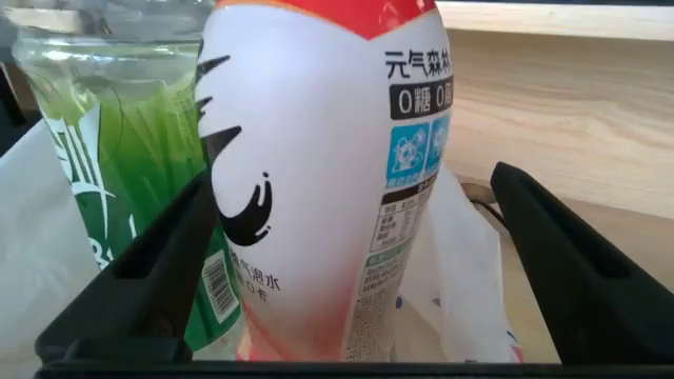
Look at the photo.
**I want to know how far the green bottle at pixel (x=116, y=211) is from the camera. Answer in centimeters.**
Approximately 12.5 cm

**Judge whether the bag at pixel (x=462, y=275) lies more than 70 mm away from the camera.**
Yes

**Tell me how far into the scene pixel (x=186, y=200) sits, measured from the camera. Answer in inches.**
Approximately 3.9 in

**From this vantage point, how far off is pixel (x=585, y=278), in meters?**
Approximately 0.077 m

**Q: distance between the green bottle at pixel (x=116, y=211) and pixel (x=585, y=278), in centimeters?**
Approximately 14.4 cm

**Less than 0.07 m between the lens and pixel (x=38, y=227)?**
No

